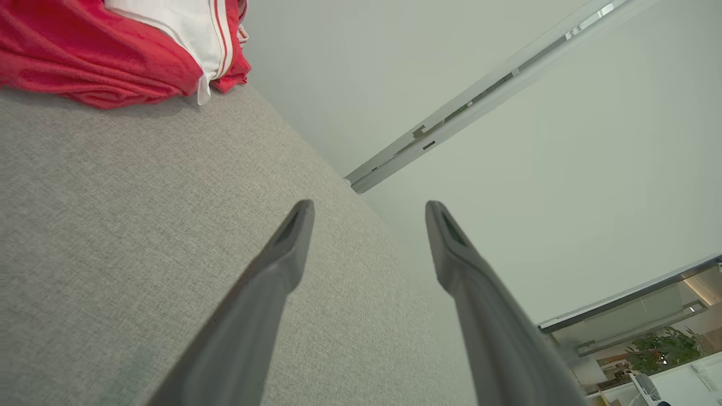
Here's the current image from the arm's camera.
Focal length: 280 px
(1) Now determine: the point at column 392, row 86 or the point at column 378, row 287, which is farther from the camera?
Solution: the point at column 392, row 86
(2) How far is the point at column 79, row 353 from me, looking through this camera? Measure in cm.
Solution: 12.6 cm
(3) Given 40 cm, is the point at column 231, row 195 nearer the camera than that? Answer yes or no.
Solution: yes
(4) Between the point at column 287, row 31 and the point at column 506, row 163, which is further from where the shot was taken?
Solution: the point at column 506, row 163
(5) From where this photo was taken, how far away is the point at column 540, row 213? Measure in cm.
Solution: 82.5 cm
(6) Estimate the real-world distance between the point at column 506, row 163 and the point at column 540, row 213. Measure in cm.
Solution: 21.9 cm
